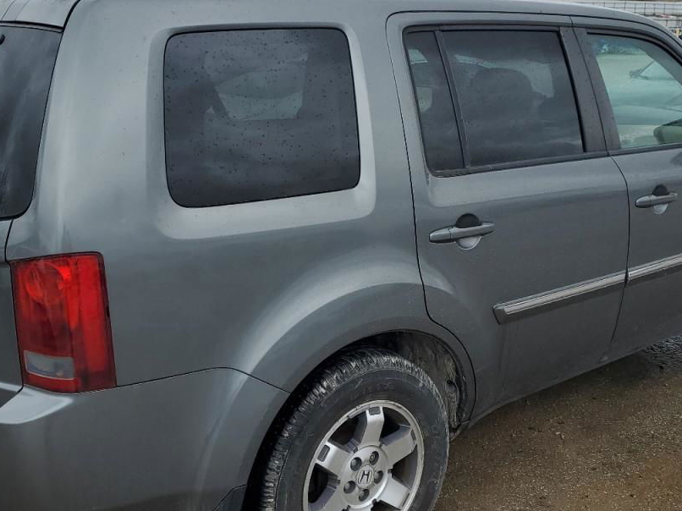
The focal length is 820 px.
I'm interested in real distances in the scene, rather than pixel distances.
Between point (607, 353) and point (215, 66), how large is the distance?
6.87 ft

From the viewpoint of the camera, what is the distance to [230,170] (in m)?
2.19

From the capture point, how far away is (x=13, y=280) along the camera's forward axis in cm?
198

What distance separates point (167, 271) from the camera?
2.05 metres

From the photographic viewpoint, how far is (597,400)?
4058 mm

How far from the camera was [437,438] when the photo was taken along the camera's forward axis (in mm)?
2729

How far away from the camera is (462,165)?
2.71 meters

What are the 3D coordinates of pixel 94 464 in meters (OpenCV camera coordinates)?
(-0.62, 0.52, 2.06)

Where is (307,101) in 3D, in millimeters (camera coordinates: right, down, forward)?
(-97, -445, 2370)

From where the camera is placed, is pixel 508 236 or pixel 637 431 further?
pixel 637 431

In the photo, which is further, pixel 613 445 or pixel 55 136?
pixel 613 445

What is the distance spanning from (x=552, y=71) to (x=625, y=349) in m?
1.25

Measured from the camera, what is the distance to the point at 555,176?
2967mm

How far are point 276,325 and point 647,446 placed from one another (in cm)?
215

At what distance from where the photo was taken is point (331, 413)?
94.2 inches

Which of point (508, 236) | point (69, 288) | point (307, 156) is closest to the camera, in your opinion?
point (69, 288)

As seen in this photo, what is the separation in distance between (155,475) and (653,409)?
2697 mm

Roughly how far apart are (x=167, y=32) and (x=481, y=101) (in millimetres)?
1157

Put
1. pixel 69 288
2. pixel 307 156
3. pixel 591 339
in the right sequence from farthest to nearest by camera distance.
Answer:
pixel 591 339
pixel 307 156
pixel 69 288

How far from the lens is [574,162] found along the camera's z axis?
10.0 feet

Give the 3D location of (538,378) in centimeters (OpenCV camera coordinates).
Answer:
(76, 47, 318)

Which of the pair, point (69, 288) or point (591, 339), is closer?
point (69, 288)

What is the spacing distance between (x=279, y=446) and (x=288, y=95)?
100 centimetres
